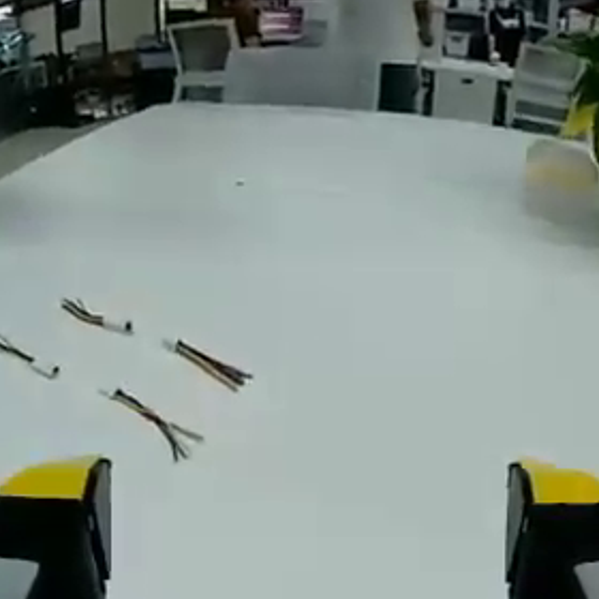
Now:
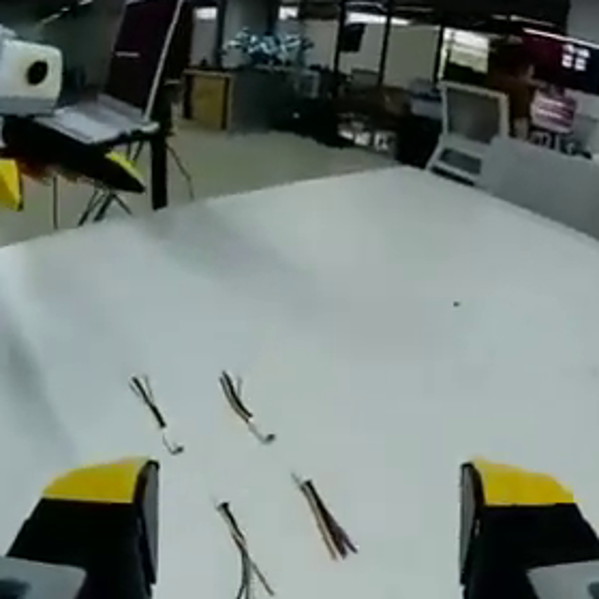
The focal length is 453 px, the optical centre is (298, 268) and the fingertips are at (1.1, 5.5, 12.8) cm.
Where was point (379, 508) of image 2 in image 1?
[251, 338]
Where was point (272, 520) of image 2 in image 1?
[166, 385]
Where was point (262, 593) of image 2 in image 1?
[192, 446]
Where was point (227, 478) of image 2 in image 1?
[108, 371]
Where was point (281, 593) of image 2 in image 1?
[207, 437]
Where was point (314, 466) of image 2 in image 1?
[178, 328]
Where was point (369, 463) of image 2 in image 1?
[223, 311]
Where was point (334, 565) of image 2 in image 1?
[238, 396]
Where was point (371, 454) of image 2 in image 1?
[222, 305]
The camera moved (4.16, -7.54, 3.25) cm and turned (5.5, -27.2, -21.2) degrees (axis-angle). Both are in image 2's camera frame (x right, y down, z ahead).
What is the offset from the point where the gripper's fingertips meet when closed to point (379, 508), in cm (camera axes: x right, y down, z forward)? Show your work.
Same point in image 1: (251, 338)
Lens distortion: too large to triangulate
Estimated depth ≈ 29.5 cm
Right of the camera ≈ 5.9 cm
Down from the camera ≈ 17.6 cm
Offset = (right, down, depth) − fingertips = (5.9, 17.6, 29.5) − (1.1, 5.5, 12.8) = (4.8, 12.1, 16.7) cm
Is that point where the fingertips would close? no
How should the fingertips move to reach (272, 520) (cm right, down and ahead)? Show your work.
Same point in image 1: (166, 385)
Lens distortion: too large to triangulate
Estimated depth ≈ 28.1 cm
Right of the camera ≈ -1.8 cm
Down from the camera ≈ 17.7 cm
Offset = (right, down, depth) − fingertips = (-1.8, 17.7, 28.1) − (1.1, 5.5, 12.8) = (-2.9, 12.2, 15.3) cm
Is that point where the fingertips would close? no
